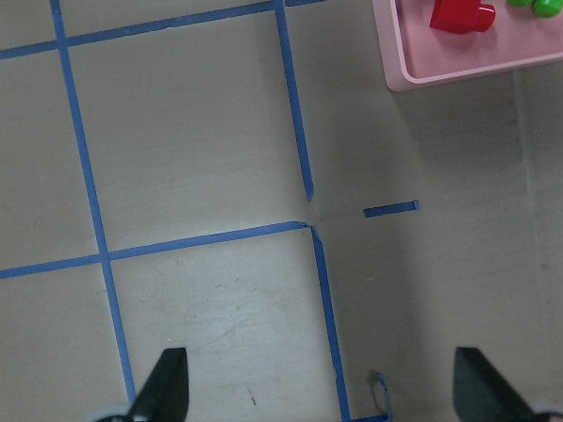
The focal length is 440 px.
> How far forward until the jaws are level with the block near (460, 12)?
approximately 30cm
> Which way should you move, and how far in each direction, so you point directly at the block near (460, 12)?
right: 15cm, up: 21cm
